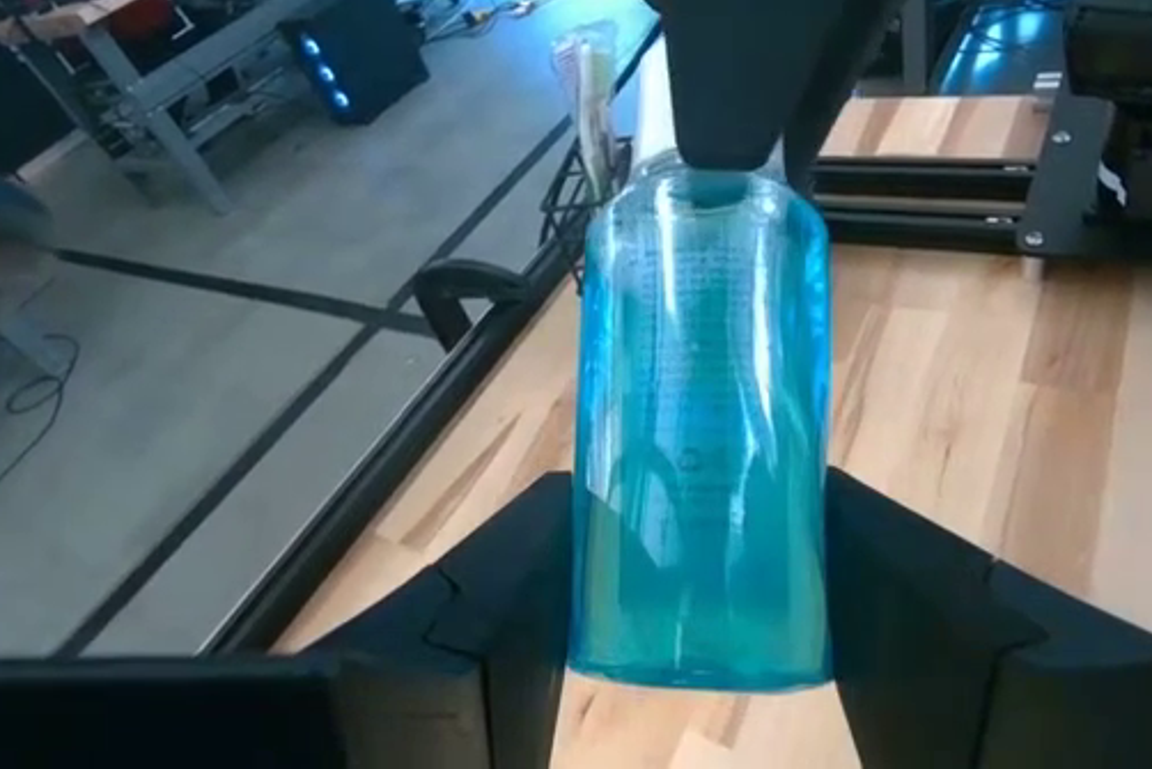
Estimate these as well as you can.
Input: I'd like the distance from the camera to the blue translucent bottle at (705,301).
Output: 96 mm
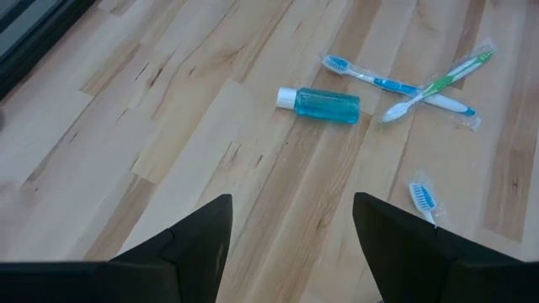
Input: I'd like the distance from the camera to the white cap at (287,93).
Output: 302 mm
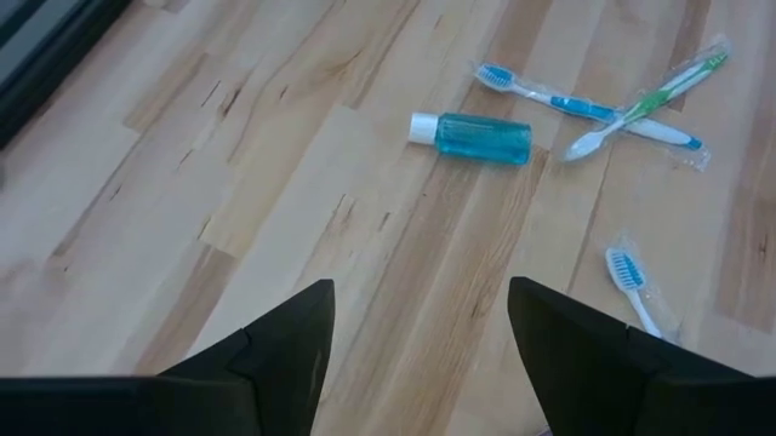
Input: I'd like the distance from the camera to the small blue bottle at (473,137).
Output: 292 mm
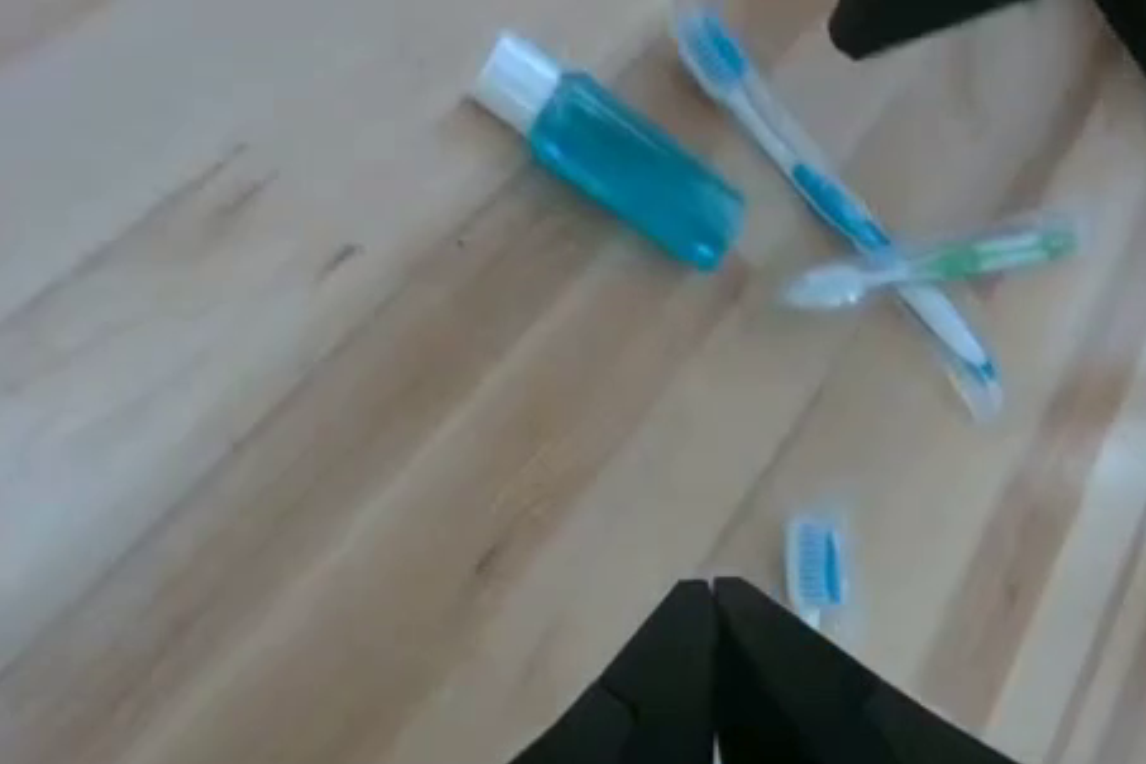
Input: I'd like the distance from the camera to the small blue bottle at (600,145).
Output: 245 mm
